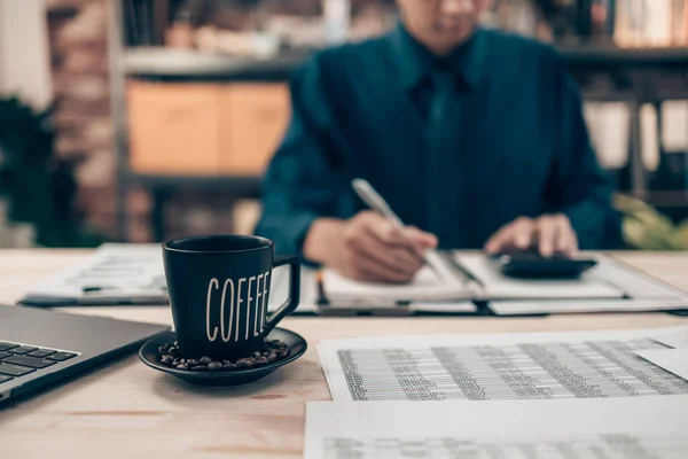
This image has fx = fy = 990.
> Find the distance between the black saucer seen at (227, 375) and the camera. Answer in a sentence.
The distance from the camera to the black saucer seen at (227, 375) is 79.6 cm.
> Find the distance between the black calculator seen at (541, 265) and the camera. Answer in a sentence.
The distance from the camera to the black calculator seen at (541, 265) is 110.0 cm.
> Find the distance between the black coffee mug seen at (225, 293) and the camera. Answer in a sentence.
The distance from the camera to the black coffee mug seen at (225, 293) is 80.4 cm.
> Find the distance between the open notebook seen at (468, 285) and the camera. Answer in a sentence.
The distance from the camera to the open notebook seen at (468, 285) is 109.5 cm.
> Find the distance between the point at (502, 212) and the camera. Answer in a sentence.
The distance from the camera to the point at (502, 212) is 158.5 cm.
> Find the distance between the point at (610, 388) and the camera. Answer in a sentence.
The distance from the camera to the point at (610, 388) is 80.8 cm.
